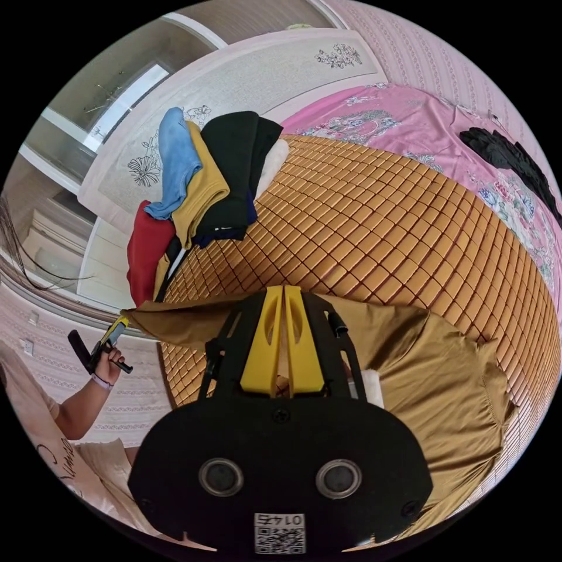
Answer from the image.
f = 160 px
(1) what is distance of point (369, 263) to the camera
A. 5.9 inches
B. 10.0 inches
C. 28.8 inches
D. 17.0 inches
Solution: B.
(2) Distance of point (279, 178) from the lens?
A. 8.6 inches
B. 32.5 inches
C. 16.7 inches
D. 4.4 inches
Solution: C.
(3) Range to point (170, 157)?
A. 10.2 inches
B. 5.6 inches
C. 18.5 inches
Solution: A.
